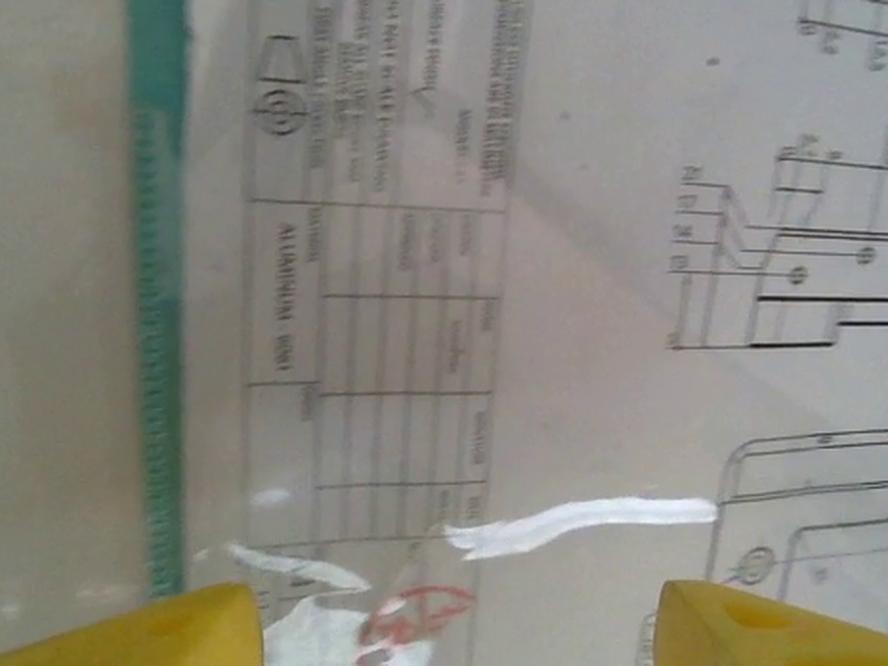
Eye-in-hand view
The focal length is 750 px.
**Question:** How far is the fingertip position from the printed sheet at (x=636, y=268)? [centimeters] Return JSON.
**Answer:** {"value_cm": 6.4}

